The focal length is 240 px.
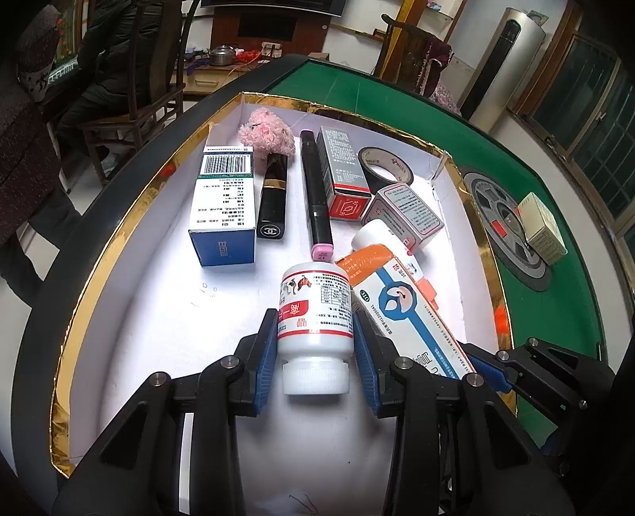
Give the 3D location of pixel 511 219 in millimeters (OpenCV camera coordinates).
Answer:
(288, -60, 269)

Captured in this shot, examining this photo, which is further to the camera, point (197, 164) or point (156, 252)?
point (197, 164)

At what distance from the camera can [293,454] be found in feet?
0.293

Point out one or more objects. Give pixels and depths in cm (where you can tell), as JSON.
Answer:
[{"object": "cream box", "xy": [542, 228]}, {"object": "white gold-rimmed tray", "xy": [131, 318], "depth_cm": 10.3}, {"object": "blue-white box", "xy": [222, 206], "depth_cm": 11.5}, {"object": "white pill bottle", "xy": [316, 314], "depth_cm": 9.6}]

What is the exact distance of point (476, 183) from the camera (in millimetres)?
288

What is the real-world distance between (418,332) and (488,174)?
1.259 feet

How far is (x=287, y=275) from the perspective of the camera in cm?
11.0

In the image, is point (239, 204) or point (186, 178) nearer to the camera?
point (239, 204)

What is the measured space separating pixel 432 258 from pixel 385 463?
0.486ft

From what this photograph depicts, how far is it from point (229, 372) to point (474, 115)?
212.6 centimetres

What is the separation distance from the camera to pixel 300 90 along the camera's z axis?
0.314 meters

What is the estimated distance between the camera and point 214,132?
0.155 meters

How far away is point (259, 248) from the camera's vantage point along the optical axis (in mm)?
146

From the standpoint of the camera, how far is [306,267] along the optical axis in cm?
10.6

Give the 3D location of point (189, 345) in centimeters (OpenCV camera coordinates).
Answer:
(-6.3, 4.3, 10.6)

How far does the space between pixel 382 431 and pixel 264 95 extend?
0.274 m

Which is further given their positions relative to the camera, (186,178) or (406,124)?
(406,124)

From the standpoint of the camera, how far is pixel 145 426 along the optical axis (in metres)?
0.042
